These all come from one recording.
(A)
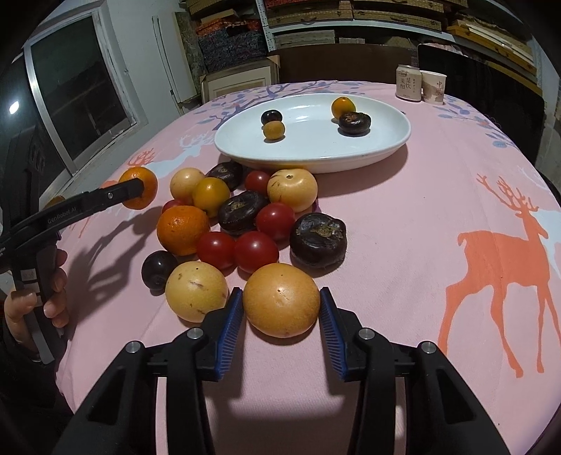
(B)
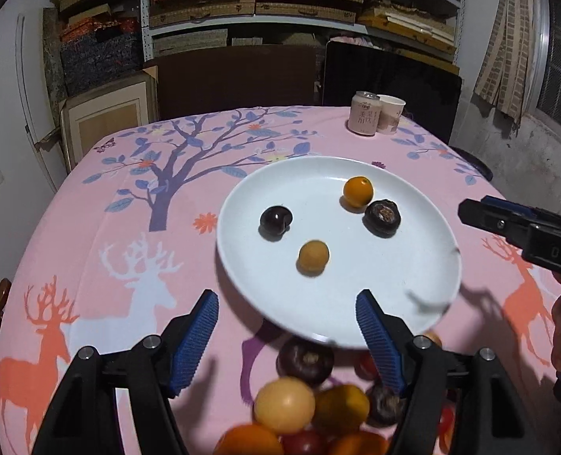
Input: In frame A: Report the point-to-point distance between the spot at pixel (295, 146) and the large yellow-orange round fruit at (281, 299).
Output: ~20.5 centimeters
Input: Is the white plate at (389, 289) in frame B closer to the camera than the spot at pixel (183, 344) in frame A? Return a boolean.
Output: false
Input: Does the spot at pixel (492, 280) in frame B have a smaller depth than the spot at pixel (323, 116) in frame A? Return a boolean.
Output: true
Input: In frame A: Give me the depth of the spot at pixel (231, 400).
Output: ~9.6 centimeters
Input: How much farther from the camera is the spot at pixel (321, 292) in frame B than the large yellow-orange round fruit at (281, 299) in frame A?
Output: 10.5 centimeters
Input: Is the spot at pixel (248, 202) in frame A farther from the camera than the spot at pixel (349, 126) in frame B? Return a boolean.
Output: false
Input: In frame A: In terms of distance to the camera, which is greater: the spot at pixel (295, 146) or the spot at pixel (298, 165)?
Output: the spot at pixel (295, 146)
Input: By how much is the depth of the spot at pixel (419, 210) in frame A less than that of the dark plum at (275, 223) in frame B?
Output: 7.7 centimeters
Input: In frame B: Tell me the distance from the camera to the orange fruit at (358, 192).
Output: ~27.1 centimeters
